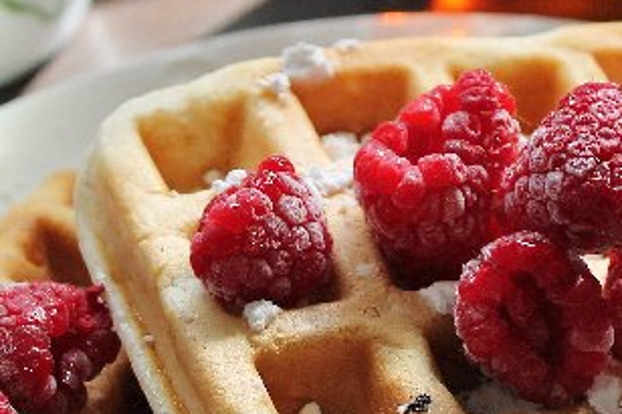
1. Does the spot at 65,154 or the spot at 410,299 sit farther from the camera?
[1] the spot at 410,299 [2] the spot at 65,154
[2] the spot at 65,154
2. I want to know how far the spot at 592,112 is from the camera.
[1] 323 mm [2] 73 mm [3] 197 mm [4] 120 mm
[1] 323 mm
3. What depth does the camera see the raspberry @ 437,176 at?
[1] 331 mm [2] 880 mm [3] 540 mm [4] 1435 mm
[1] 331 mm
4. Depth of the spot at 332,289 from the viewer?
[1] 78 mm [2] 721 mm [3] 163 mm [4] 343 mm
[4] 343 mm
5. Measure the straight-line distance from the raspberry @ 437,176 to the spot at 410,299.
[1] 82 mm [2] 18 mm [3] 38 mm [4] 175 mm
[2] 18 mm
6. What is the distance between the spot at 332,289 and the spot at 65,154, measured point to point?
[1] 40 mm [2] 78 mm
[2] 78 mm
